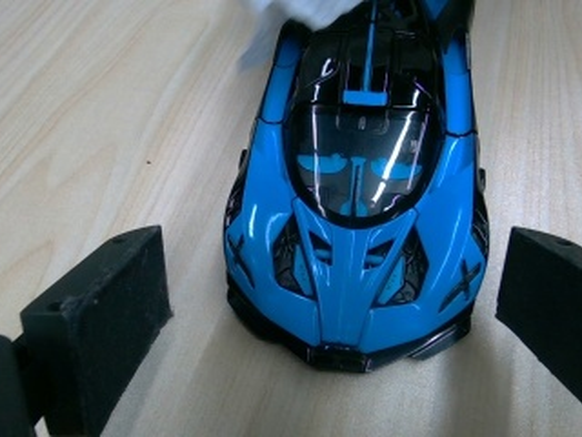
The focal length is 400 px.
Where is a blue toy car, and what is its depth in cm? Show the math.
Pixel: (355, 223)
Endpoints: (233, 185), (482, 185)
Size in the image = 482 - 233 = 249 px
Physical size ~ 6.4 cm
Distance from the camera = focal length * physical size / size in the image = 400 * 6.4 / 249 = 10.3 cm
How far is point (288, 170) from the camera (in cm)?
10.8
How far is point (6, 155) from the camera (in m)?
0.15
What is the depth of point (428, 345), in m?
0.10
